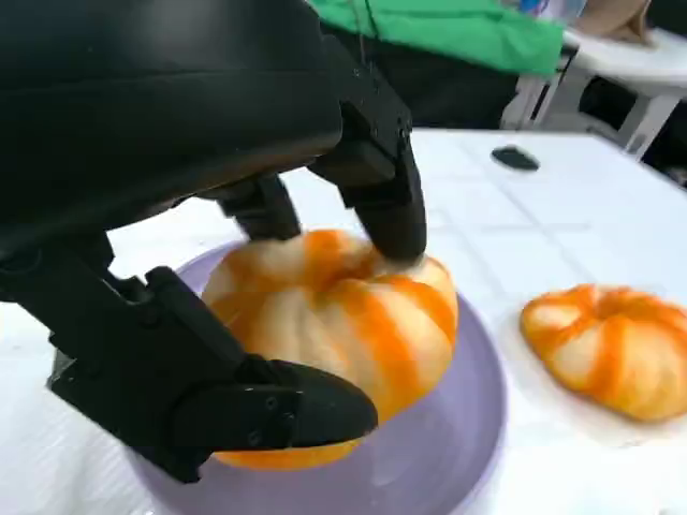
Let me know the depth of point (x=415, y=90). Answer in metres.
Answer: 0.692
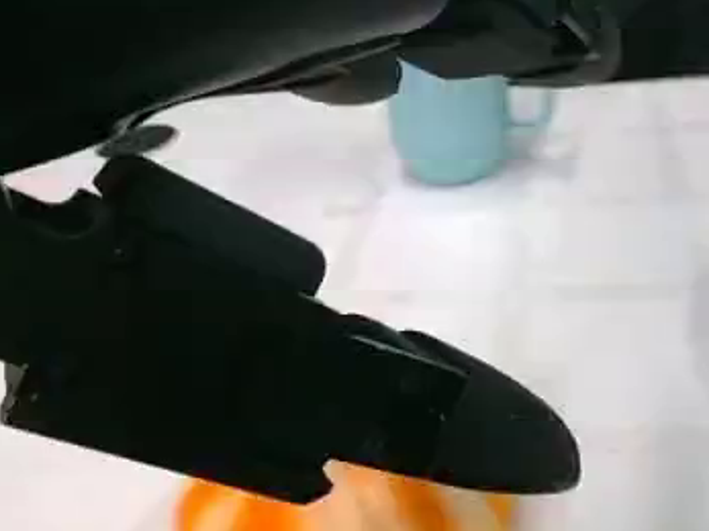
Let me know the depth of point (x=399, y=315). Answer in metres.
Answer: 0.386
